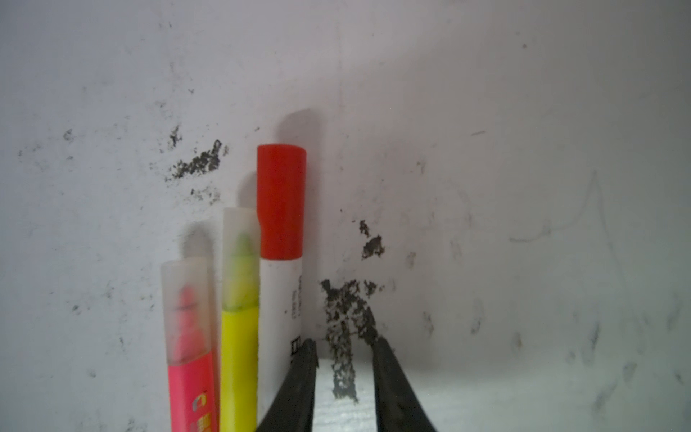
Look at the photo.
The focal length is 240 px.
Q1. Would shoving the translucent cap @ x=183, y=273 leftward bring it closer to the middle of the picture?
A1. No

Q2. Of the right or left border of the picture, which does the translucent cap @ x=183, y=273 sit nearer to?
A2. Left

